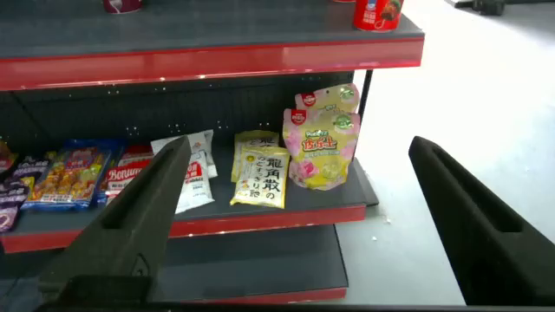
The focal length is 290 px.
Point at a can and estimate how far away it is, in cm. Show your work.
Location: (370, 18)
Edges: (355, 16), (400, 16)
Size in the image = 400 - 355 = 45 px
Actual size ≈ 6.0 cm
Distance = focal length × actual size / size in the image = 290 × 6.0 / 45 = 38.7 cm
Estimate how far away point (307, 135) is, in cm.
66.4
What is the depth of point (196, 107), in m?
0.801
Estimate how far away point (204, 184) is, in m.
0.718
